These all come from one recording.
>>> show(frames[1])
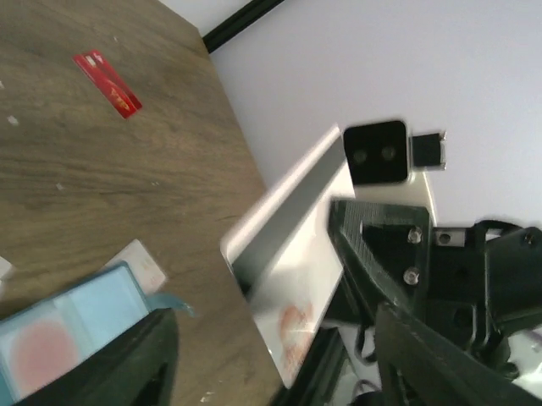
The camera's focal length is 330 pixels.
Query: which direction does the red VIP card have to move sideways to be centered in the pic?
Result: right
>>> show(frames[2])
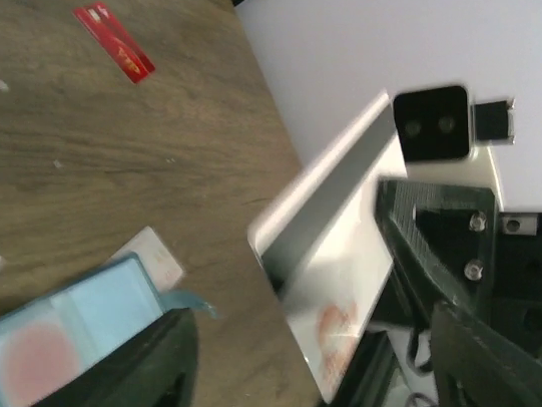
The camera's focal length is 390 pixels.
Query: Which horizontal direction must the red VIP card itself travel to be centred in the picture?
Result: right
